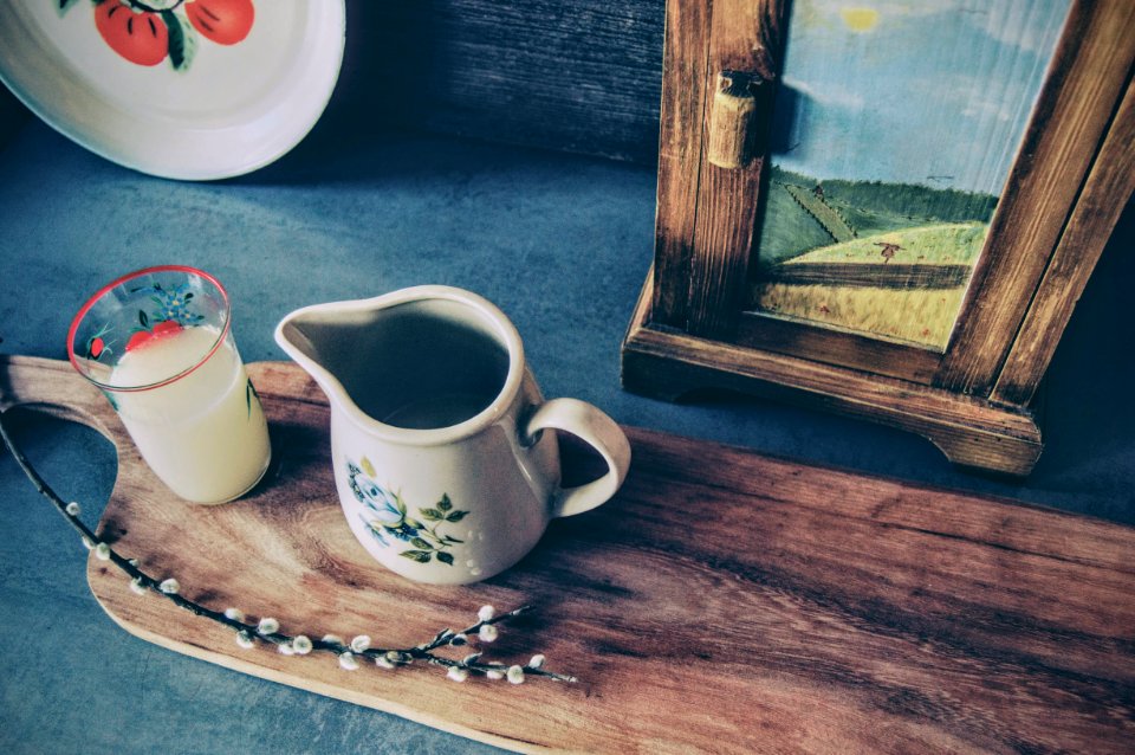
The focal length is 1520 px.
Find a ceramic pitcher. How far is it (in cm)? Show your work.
Location: (442, 431)
Edge pixels: (322, 307), (542, 534)
Size in the image = √((542 - 322)² + (534 - 307)²) = 316 px
Physical size ≈ 11.6 cm
Depth = focal length · physical size / size in the image = 1520 · 11.6 / 316 = 55.8 cm
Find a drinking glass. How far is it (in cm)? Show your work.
Location: (176, 379)
Edge pixels: (122, 277), (238, 497)
Size in the image = √((238 - 122)² + (497 - 277)²) = 249 px
Physical size ≈ 9.8 cm
Depth = focal length · physical size / size in the image = 1520 · 9.8 / 249 = 59.8 cm
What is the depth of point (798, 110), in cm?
58.7
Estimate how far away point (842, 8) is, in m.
0.552
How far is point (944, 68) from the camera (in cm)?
55.5
